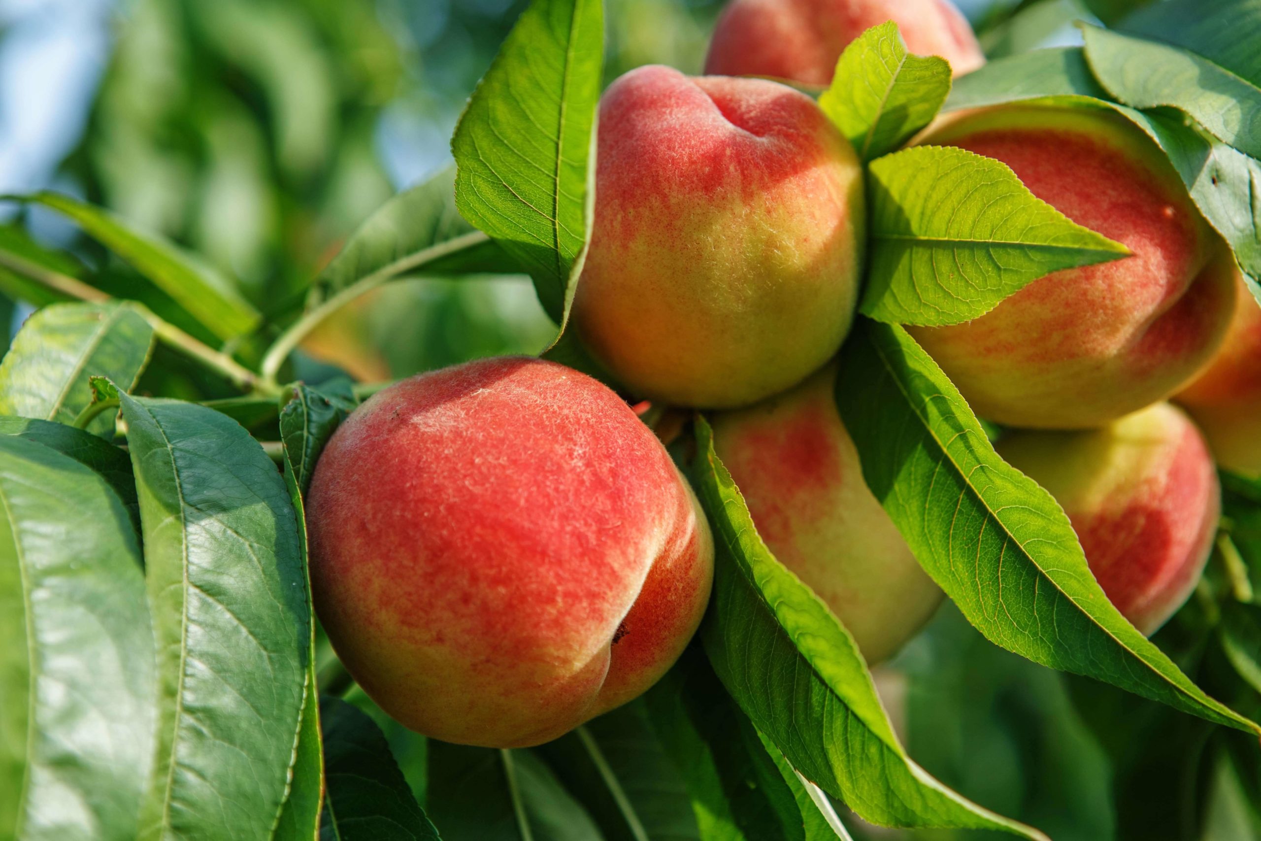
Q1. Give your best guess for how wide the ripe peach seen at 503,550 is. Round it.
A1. 3 inches

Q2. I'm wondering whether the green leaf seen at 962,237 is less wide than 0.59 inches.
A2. no

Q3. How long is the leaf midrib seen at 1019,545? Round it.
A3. 4 inches

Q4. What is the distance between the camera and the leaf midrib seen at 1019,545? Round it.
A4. 11 inches

